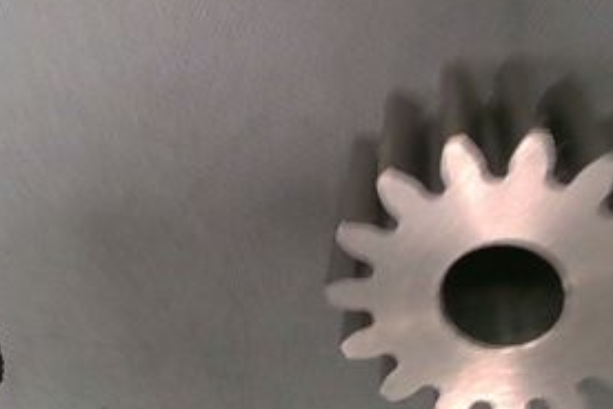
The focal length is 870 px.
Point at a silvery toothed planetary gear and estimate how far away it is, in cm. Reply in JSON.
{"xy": [434, 301], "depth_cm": 9.9}
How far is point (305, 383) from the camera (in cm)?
13.5
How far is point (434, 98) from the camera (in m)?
0.113
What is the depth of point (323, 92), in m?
0.114
